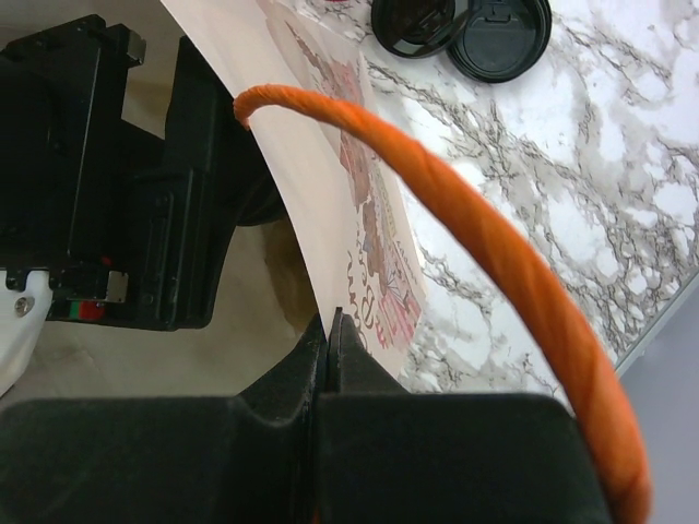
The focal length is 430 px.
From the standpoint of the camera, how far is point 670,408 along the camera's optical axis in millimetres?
438

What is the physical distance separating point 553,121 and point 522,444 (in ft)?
1.549

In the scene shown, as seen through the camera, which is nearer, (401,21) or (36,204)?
(36,204)

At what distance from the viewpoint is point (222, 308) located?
38.1cm

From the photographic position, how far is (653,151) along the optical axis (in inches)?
17.74

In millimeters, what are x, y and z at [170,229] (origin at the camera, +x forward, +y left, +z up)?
(128, 54, 10)

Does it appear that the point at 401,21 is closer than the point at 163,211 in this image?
No

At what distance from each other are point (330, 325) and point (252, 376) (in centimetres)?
29.3

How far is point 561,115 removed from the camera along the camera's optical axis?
0.433 meters

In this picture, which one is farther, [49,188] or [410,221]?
[410,221]

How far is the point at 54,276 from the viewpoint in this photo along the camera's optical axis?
0.122 m

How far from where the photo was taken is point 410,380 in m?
0.438

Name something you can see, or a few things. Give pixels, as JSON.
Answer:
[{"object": "orange handle", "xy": [470, 241]}]

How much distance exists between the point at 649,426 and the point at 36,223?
544mm

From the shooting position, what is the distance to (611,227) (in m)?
0.452

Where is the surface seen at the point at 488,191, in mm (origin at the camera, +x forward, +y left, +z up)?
(430, -137, 73)

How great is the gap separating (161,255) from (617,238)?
18.62 inches

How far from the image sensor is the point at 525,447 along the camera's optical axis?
0.031 m
